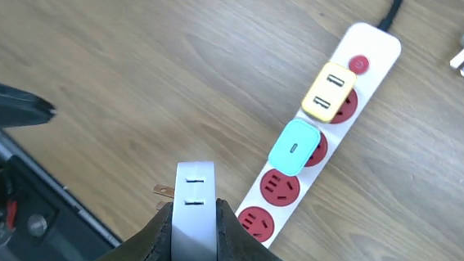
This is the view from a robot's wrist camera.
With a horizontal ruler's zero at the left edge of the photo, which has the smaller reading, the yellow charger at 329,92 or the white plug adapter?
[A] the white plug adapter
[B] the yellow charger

[A] the white plug adapter

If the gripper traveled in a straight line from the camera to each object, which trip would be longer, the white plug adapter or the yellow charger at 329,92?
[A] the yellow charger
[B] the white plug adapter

[A] the yellow charger

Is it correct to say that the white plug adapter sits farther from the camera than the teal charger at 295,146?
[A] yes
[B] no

[B] no

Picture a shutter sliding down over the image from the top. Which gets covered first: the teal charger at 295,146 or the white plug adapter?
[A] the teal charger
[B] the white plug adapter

[A] the teal charger

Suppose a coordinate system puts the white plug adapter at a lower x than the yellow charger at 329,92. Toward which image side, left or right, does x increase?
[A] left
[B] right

[B] right

